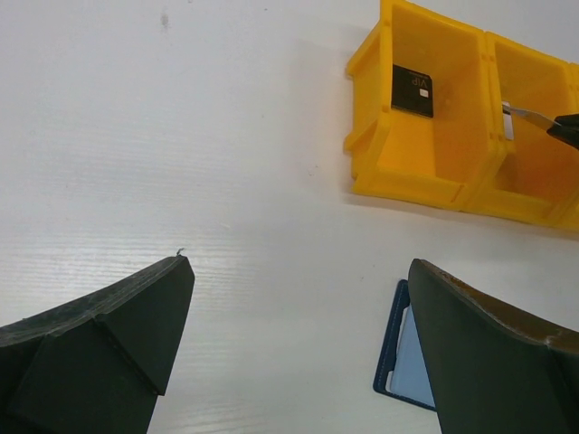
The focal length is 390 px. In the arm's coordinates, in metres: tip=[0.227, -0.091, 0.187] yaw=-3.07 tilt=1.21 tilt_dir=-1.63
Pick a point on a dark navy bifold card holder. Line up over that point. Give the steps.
Dark navy bifold card holder: at (400, 383)
Spot straight below the gripper: (230, 304)
Offset right in the image ≈ 0.151 m
Offset up in the image ≈ -0.063 m
Image right, in the arm's axes = (cos(yaw), sin(yaw)) = (cos(-3.07), sin(-3.07)) = (-0.997, -0.072)
Image up, in the arm's axes = (-sin(yaw), cos(yaw)) = (0.072, -0.997)
Move = offset right * image right + offset up * image up = 0.151 * (-0.997, -0.072) + (-0.063) * (0.072, -0.997) = (-0.155, 0.052) m
New position = tip + move = (0.227, -0.091) + (-0.155, 0.052) = (0.072, -0.039) m
Distance to move = sqrt((-0.155)^2 + 0.052^2) = 0.163 m
Lined up before moving (within 0.02 m)? 0.163 >= 0.02, so no
